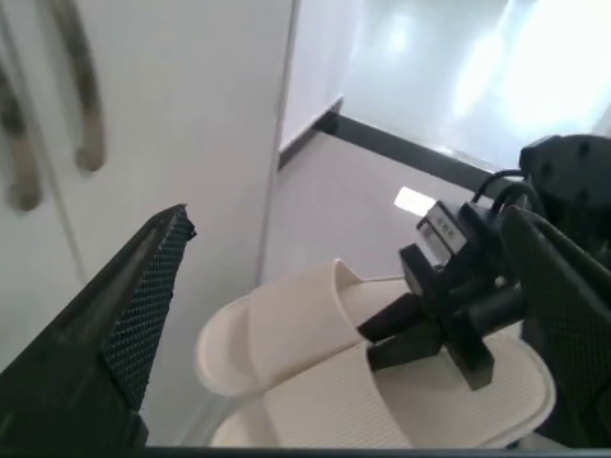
Prompt: What's the depth of the surface at x=503, y=300 in this frame, in centimeters? Say it as you would aloud.
Response: twenty-six centimetres

Prompt: Which is at less depth: the white slippers seen at x=326, y=351 or the surface at x=18, y=263?
Response: the surface at x=18, y=263

Prompt: The surface at x=421, y=295 or the surface at x=12, y=322: which one is nearer the camera?
Response: the surface at x=12, y=322

Prompt: Depth to the surface at x=477, y=275, please. Answer in centimeters. Say it as you would aloud.
Response: twenty-five centimetres

Prompt: Between the white slippers seen at x=326, y=351 and the surface at x=503, y=300, how far is it, in centimeters? Say it as you would aloud.
Response: twelve centimetres

Prompt: Determine whether the surface at x=373, y=345 is positioned at a distance of less than 60 centimetres from the camera. Return a boolean.
Response: true

Prompt: In this picture, how far from the camera is the surface at x=479, y=388, in centimeters? Say it as you would aloud.
Response: twenty-nine centimetres

Prompt: How much is the distance from the surface at x=421, y=295 to the surface at x=18, y=263, in centimeters? Say it as you would aloud.
Response: twenty-five centimetres

